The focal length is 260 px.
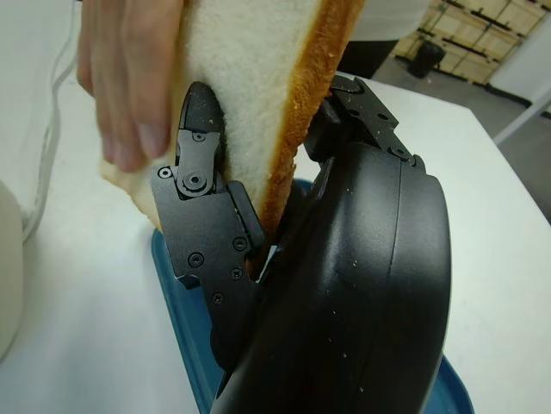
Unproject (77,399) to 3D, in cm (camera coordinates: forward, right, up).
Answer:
(13.7, -10.4, -10.8)

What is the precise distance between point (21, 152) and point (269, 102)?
0.772 feet

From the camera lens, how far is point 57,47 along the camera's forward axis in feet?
0.928

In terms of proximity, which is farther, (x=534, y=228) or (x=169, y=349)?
(x=534, y=228)

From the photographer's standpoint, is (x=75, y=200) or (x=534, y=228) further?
(x=534, y=228)

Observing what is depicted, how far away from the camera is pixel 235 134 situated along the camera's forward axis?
0.303 ft

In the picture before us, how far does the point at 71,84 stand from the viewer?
0.261m

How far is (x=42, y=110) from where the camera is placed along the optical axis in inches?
9.22

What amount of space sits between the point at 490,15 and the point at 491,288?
3.788 metres

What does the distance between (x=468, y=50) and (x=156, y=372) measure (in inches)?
161.18

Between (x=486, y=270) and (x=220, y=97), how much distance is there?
34.6 centimetres

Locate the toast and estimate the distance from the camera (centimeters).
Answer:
(250,96), 8.9 centimeters

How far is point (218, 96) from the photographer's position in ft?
0.311

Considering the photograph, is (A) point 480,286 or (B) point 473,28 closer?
(A) point 480,286

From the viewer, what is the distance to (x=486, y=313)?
0.254 m

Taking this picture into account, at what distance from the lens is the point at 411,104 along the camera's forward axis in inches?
17.83

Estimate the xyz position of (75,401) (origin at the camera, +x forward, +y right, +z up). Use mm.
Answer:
(137, -104, -108)

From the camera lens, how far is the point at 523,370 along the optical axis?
23.0 centimetres
